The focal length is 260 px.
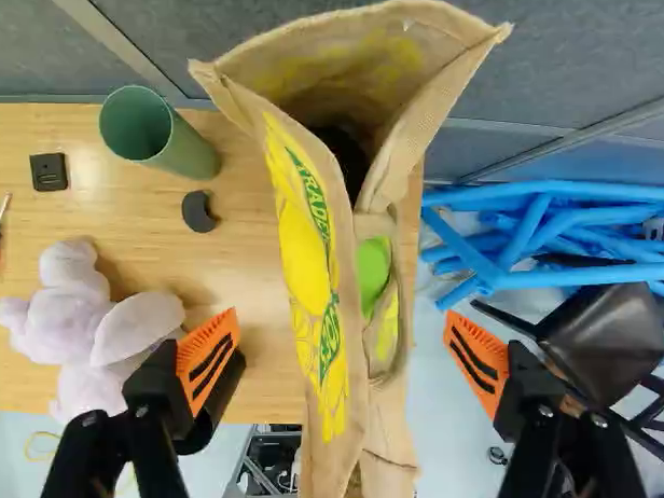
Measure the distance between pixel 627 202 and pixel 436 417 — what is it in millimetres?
1280

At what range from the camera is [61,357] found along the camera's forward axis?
1.236ft

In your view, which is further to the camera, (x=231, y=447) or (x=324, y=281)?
(x=231, y=447)

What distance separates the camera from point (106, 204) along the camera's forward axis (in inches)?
19.07

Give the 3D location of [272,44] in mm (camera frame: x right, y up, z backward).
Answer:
(-36, 125, -163)

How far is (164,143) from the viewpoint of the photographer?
1.397ft

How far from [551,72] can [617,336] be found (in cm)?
94.6

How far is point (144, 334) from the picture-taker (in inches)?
14.96

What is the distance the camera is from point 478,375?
0.103 metres

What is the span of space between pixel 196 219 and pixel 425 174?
83.7 cm

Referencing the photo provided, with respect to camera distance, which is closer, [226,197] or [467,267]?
[226,197]

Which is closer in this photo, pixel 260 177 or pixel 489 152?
pixel 260 177

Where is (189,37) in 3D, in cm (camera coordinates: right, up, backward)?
(-18.6, 27.6, -34.7)

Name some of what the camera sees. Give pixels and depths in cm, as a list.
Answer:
- bag (308, 259): 35.2 cm
- table (244, 303): 50.2 cm

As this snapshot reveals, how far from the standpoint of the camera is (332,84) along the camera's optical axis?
284mm

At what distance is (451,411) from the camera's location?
123.9 centimetres

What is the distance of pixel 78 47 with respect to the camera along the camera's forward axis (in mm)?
373

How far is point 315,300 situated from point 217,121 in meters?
0.373
